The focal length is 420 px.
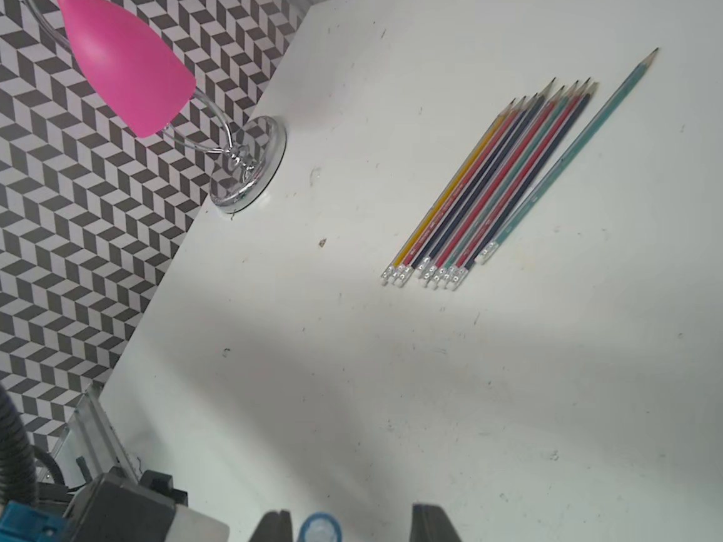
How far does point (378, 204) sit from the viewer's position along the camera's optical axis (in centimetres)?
42.5

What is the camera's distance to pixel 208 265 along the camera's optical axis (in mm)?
560

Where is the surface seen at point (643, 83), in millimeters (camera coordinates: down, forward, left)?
(-125, 327, -200)

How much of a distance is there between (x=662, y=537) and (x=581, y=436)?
5.3 centimetres

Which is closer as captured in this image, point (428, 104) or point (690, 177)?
point (690, 177)

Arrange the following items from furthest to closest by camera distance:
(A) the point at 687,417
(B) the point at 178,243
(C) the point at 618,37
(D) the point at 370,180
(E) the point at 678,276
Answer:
1. (B) the point at 178,243
2. (D) the point at 370,180
3. (C) the point at 618,37
4. (E) the point at 678,276
5. (A) the point at 687,417

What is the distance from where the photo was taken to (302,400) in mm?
362

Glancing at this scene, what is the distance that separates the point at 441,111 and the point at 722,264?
0.26 metres

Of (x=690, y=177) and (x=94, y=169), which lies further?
(x=94, y=169)

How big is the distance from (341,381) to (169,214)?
0.46 metres

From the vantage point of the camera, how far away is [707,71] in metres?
0.30

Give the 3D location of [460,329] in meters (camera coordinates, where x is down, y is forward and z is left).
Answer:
(0.041, 0.312, -0.071)

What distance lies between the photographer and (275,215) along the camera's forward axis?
0.52 meters

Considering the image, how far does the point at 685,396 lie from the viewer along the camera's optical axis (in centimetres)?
22.8

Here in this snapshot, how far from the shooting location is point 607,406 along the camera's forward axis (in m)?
0.24

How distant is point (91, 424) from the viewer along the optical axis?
1.852 feet

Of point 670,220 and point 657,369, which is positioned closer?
point 657,369

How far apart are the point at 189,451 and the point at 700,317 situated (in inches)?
16.94

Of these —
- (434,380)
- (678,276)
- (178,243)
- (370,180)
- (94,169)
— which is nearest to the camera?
(678,276)

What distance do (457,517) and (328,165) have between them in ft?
1.21

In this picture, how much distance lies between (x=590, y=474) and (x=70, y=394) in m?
0.70

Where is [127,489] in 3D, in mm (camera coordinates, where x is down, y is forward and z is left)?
(63, 119, 72)

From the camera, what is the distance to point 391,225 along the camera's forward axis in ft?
1.31
